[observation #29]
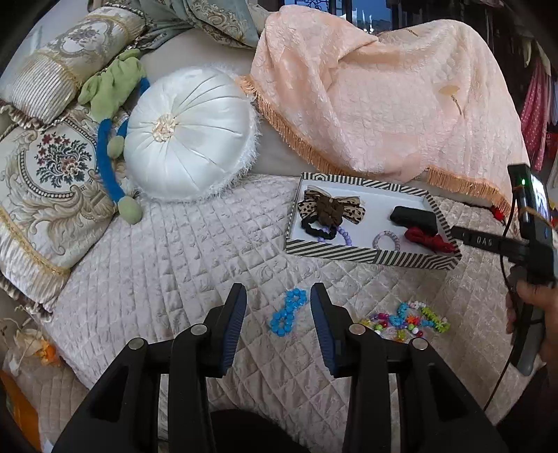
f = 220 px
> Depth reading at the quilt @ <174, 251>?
0.370 m
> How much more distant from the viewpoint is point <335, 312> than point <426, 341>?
0.028 m
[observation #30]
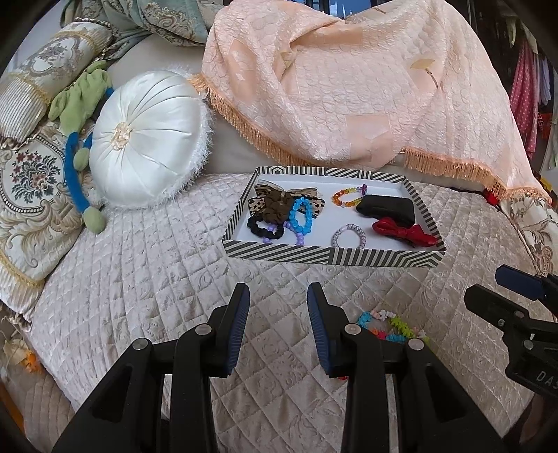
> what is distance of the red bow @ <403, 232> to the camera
0.296 m
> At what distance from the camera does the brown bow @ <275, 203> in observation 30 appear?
0.353 m
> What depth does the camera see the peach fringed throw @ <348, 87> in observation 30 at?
0.382 m
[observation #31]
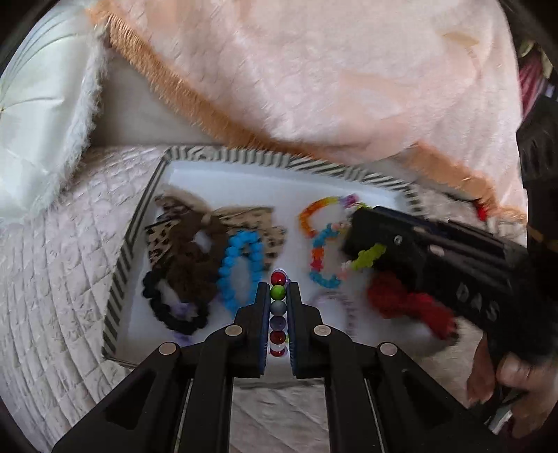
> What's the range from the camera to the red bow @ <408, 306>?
0.177 m
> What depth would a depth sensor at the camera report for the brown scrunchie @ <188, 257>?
0.160 m
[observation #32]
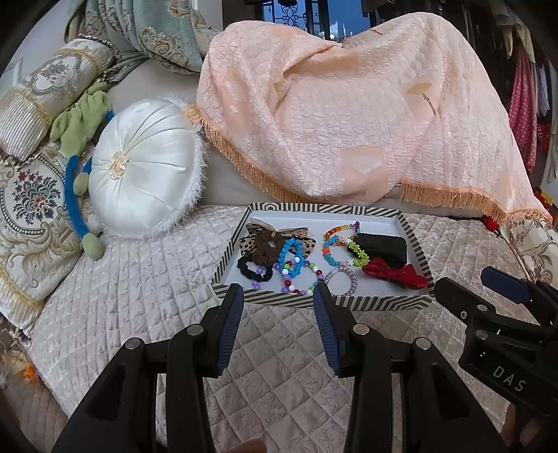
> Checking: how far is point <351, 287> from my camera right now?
0.305 m
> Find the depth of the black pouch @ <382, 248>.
0.329 m
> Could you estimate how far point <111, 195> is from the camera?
0.400 m
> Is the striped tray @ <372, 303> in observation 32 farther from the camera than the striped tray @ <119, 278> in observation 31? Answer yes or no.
Yes
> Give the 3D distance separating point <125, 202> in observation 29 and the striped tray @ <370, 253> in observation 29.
0.536 m
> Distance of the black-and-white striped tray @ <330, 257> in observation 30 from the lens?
0.279 m
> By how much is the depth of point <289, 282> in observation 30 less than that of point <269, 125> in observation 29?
0.243 m
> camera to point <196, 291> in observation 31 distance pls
0.149 m
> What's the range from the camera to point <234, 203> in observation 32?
0.589 m
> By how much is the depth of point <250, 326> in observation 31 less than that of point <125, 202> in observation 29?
0.333 m
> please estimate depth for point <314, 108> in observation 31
0.222 m
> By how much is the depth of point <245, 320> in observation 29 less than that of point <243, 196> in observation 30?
0.104 m
